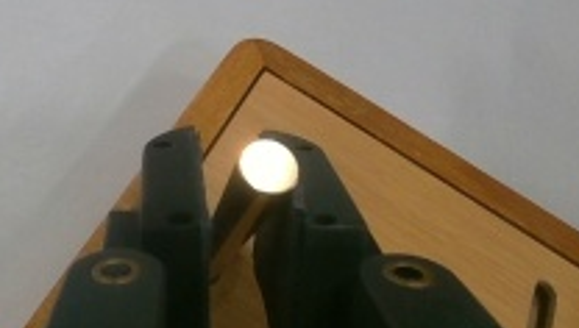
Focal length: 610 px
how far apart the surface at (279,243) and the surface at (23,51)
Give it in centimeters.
8.4cm
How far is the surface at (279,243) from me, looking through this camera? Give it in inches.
3.4in
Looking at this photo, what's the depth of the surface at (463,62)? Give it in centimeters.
22.9cm
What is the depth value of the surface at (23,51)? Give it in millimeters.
133mm
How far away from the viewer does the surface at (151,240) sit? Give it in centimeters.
7.4cm
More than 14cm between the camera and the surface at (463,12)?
Yes
